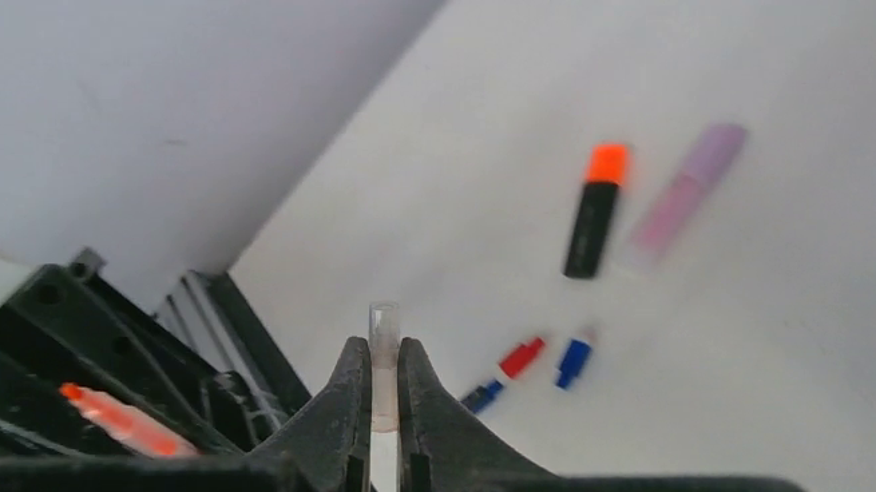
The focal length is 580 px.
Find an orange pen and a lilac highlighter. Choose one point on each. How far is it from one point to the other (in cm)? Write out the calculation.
Orange pen: pixel (131, 427), depth ≈ 19.8 cm
Lilac highlighter: pixel (717, 146), depth ≈ 37.9 cm
Offset in the image plane ≈ 33.5 cm
Depth offset = 37.9 − 19.8 = 18.1 cm
Total distance = √(offset in the image plane² + depth offset²) = √(33.5² + 18.1²) = 38.1 cm
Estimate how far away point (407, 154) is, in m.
0.58
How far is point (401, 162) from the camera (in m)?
0.58
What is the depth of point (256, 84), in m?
0.66
